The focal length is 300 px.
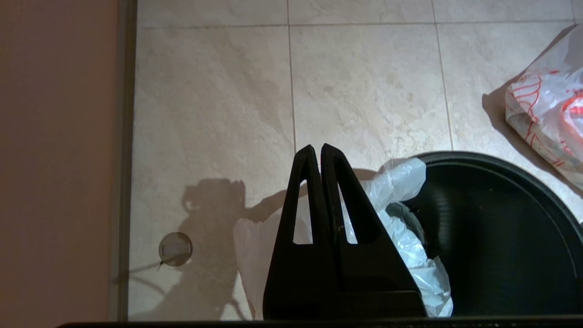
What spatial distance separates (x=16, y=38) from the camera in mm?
336

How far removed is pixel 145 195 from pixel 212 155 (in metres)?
0.140

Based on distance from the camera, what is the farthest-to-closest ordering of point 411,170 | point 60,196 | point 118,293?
point 118,293
point 60,196
point 411,170

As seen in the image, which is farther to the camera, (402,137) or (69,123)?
(402,137)

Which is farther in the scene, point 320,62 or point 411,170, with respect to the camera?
point 320,62

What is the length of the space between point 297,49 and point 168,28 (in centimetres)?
26.5

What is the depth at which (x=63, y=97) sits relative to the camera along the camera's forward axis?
40.1 centimetres

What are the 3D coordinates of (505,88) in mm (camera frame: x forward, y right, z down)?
(595, 434, -159)

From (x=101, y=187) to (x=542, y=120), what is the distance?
71.9 cm

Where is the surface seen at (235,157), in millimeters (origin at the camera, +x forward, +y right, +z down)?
(563, -105, -19)

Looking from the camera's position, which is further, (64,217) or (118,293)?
(118,293)

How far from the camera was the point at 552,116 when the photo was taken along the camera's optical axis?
18.27 inches

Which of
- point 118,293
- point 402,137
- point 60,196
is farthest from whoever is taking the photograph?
point 402,137

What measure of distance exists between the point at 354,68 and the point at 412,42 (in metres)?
0.138

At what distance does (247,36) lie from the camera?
1.998ft

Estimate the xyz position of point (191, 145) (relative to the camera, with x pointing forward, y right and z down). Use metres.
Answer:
(0.563, -0.187, -0.042)

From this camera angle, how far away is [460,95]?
59.2 centimetres

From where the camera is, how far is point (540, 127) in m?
0.492

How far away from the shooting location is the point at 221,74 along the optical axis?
23.28 inches

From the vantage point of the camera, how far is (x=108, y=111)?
0.496 m

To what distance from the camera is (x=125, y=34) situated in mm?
560

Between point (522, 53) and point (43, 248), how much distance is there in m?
0.885

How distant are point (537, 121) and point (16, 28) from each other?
2.424 feet
